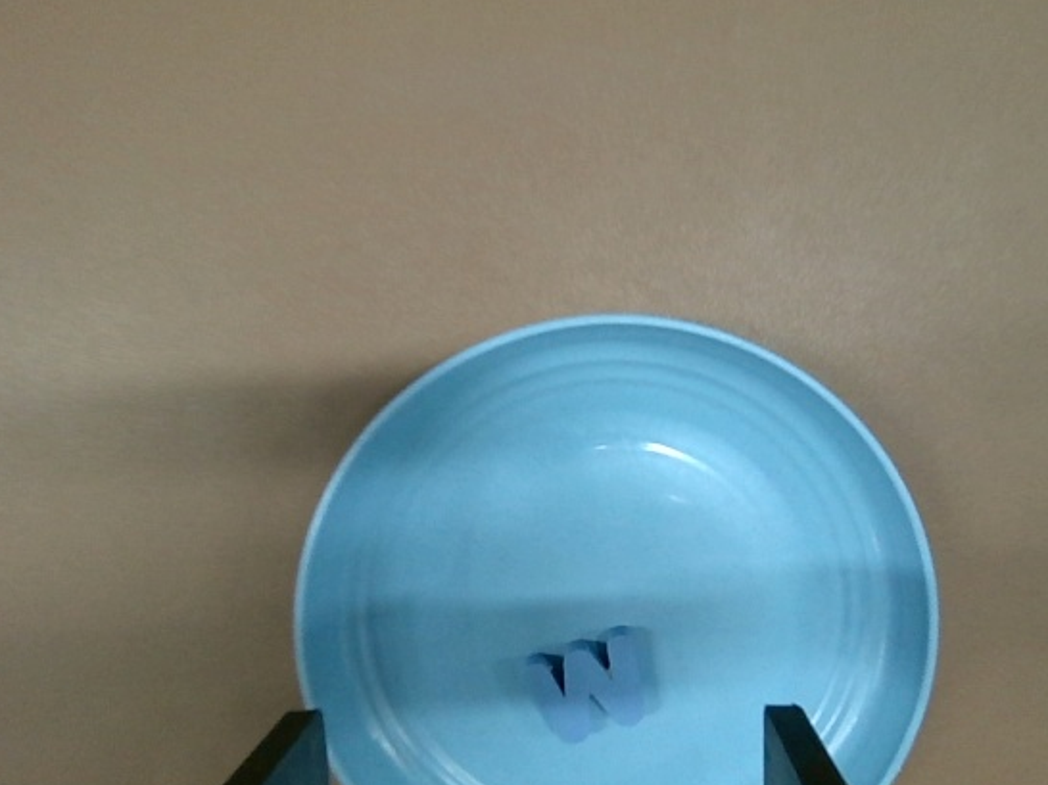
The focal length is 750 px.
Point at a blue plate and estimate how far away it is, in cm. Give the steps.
Location: (619, 534)
Endpoints: (296, 610), (935, 610)
Span in the image = 935 − 296 = 639 px
Real span ≈ 19.5 cm
Distance from the camera = focal length × real span ÷ span in the image = 750 × 19.5 ÷ 639 = 22.9 cm
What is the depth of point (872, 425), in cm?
24.6
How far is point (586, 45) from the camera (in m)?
0.232
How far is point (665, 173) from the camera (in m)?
0.237
